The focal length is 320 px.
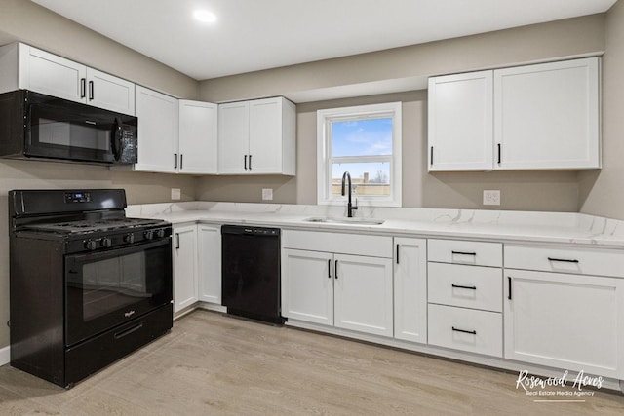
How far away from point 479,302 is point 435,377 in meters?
0.57

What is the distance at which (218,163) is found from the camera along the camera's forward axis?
3.44 m

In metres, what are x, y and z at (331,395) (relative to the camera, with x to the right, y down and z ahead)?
(0.11, 1.09, 1.88)

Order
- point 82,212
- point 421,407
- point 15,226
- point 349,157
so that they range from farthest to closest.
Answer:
point 349,157 > point 82,212 > point 15,226 > point 421,407

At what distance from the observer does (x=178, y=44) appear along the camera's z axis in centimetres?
268

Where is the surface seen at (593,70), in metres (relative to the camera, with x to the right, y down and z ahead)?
(1.92, -0.94, 2.19)

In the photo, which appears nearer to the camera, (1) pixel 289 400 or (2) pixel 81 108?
(1) pixel 289 400

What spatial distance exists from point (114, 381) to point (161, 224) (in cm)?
108

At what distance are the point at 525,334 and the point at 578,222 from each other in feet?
3.36

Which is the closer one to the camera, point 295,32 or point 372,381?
point 372,381

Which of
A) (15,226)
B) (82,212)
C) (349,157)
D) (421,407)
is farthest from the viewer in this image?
(349,157)

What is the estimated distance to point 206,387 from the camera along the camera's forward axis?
194 centimetres

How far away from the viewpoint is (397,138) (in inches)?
118

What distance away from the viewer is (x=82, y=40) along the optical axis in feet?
7.75

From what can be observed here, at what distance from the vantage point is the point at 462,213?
277 centimetres

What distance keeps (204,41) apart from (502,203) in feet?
9.17

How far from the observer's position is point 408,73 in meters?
2.64

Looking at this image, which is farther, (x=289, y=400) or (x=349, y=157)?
(x=349, y=157)

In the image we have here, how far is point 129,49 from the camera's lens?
2.74 m

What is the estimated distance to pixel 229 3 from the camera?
211 centimetres

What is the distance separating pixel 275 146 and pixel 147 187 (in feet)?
4.43

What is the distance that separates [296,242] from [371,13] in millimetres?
1780

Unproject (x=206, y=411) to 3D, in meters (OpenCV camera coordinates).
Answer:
(-0.57, 1.09, 1.72)
